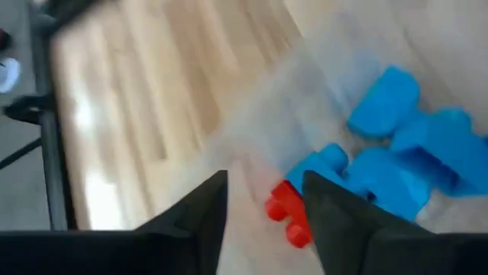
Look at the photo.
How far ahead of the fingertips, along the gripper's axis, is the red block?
9 cm.

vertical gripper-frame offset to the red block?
7 cm down.

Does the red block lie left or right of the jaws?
Right.

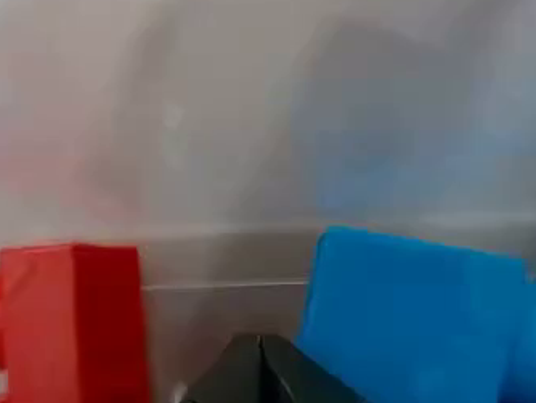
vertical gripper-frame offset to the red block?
1 cm up.

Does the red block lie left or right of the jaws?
Left.

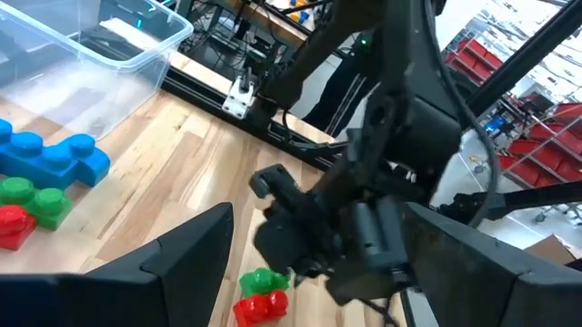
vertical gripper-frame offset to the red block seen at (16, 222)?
10 cm down.

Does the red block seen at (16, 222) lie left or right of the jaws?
Left.

